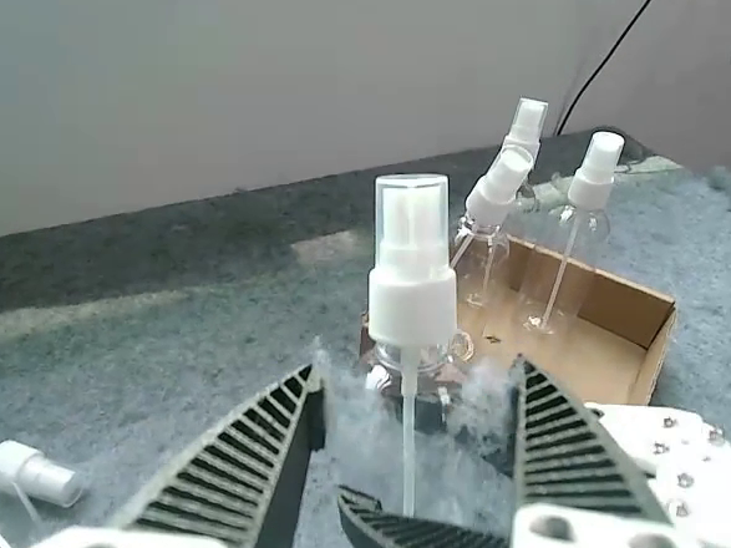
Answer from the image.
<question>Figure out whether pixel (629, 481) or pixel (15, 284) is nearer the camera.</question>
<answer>Pixel (629, 481) is closer.</answer>
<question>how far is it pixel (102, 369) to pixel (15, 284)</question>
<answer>Estimated: 113 mm.</answer>
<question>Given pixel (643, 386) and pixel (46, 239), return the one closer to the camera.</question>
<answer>Should be pixel (643, 386).</answer>
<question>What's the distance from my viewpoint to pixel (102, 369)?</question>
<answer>Close to 336 mm.</answer>
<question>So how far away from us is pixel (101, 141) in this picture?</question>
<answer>Looks like 433 mm.</answer>
